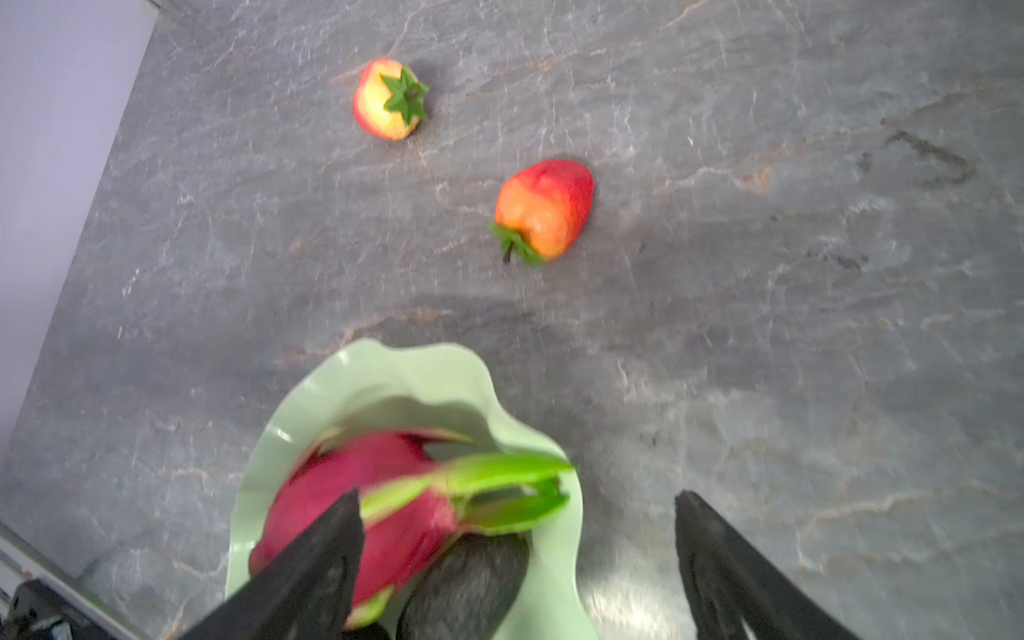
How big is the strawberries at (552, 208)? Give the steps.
Actual span ≈ 5.3 cm
Edges: (520, 171), (577, 237)
Span in pixels = sqrt((577 - 520)^2 + (237 - 171)^2) = 87 px
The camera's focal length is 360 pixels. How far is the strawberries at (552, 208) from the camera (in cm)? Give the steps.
Depth = focal length * actual span / span in pixels = 360 * 5.3 / 87 = 21.9 cm
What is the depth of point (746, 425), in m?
0.200
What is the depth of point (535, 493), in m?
0.185
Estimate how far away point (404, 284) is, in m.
0.296
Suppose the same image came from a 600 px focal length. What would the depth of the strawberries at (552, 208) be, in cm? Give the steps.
Depth = focal length * actual span / span in pixels = 600 * 5.3 / 87 = 36.6 cm
